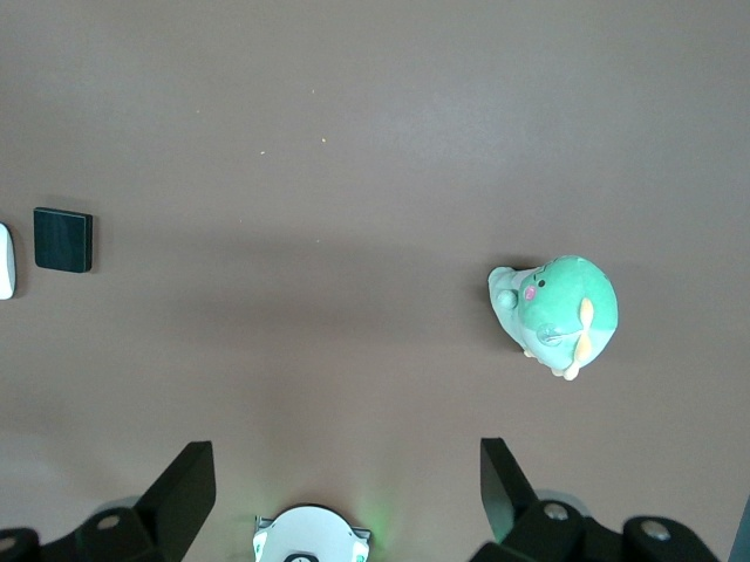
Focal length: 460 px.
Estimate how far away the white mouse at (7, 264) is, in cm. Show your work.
Physical size ~ 10.1 cm
Edges: (7, 228), (7, 299)
Size in pixels = 299 - 228 = 71 px
Distance = focal length * physical size / size in pixels = 460 * 10.1 / 71 = 65.4 cm
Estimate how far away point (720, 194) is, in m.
0.59
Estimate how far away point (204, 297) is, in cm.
65.1
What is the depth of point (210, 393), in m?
0.69
